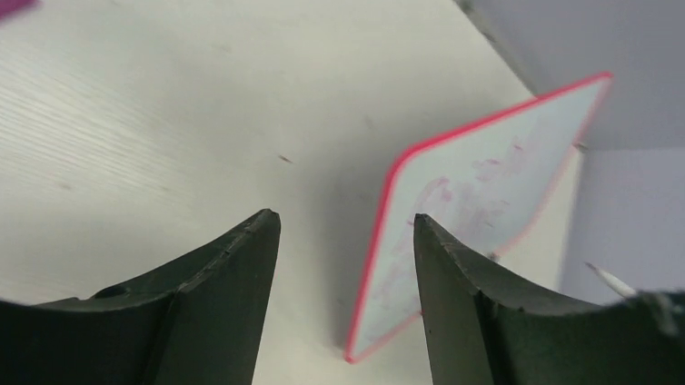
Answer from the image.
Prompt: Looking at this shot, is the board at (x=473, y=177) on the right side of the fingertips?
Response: yes

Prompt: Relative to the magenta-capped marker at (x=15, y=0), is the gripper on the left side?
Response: no

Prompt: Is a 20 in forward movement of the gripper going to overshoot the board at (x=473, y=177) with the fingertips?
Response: yes

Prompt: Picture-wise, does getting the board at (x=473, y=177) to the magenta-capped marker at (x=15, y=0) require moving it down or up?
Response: up

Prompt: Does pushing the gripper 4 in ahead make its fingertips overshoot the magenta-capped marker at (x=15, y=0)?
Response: no

